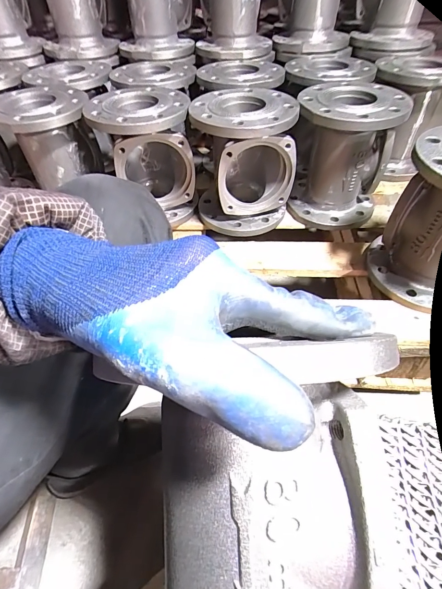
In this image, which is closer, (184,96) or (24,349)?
(24,349)

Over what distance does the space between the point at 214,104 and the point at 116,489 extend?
0.680 metres

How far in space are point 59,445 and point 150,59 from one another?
0.849 m

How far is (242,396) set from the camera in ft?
0.367

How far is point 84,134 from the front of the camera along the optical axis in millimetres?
670

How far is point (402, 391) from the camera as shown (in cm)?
61.1

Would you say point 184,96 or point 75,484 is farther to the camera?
point 184,96

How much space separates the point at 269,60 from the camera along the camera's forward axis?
28.67 inches

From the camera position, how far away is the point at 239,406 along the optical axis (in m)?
0.111

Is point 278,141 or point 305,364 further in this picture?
point 278,141

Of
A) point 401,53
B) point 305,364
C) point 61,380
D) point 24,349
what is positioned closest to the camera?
point 305,364

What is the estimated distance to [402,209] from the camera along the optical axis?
0.506 m

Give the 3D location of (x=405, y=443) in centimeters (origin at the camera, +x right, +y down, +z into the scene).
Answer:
(21.6, 17.5, 37.3)

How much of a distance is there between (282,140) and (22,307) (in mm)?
532

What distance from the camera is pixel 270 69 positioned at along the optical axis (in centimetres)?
68.1

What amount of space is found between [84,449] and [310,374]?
404 mm

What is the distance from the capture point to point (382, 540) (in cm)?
31.4

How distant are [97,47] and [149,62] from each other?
152 mm

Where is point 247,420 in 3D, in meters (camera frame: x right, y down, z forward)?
(0.009, 0.044, 0.111)

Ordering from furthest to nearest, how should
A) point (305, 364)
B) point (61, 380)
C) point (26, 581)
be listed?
point (26, 581) > point (61, 380) > point (305, 364)

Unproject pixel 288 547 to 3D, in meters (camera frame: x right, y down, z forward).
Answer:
(0.035, 0.132, 0.165)

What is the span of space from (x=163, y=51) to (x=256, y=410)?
0.917 m

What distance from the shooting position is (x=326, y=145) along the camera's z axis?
61.8cm
